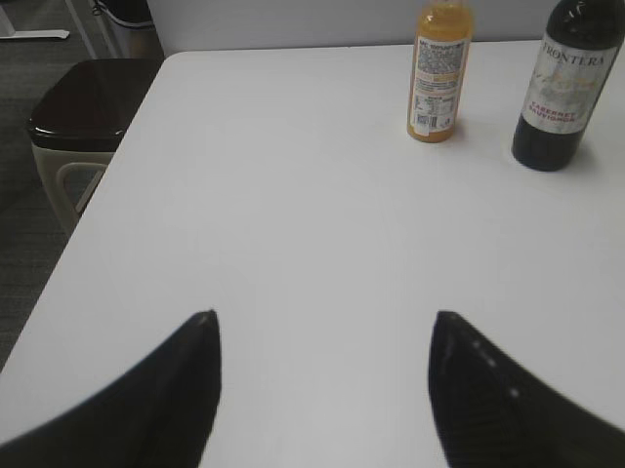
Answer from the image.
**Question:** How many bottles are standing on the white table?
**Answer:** There are two bottles on the table.

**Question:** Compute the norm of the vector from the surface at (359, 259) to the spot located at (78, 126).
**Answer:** roughly 60.5 cm

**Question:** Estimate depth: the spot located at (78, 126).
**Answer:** It's 77.7 cm away.

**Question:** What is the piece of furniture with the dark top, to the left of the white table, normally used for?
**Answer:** It looks like a stool or chair, which is normally used for sitting on.

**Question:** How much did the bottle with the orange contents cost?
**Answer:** The photo can't tell us its price.

